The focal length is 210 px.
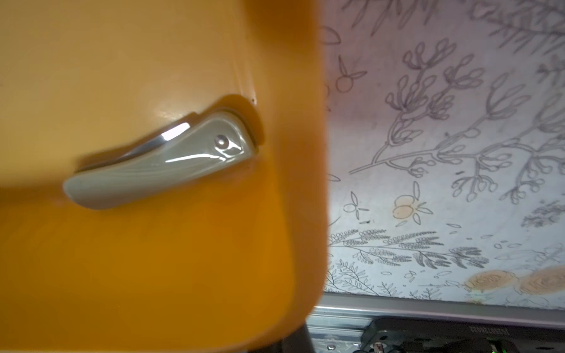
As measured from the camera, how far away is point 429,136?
0.092m

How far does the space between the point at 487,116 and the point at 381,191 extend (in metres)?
0.049

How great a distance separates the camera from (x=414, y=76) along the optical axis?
7.8 cm

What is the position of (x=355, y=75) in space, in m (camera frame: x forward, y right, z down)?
(0.078, 0.027, -0.034)

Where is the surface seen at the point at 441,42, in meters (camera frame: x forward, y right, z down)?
(0.071, 0.052, -0.041)

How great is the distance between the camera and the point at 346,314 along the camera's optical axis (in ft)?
0.575

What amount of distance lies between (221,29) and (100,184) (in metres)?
0.087

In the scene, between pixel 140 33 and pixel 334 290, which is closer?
pixel 140 33

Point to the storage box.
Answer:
(143, 268)

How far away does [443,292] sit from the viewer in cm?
16.7

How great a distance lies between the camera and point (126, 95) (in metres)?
0.080

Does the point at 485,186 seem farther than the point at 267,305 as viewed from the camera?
Yes

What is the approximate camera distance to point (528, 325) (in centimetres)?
17.6

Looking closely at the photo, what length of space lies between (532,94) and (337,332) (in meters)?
0.199

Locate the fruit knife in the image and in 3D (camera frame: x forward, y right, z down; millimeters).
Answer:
(163, 163), at (93, -52, -5)

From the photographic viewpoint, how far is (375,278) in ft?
0.527

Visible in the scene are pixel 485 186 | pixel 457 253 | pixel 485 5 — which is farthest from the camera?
pixel 457 253

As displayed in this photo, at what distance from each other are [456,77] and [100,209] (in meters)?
0.169

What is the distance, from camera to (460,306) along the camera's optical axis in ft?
0.569
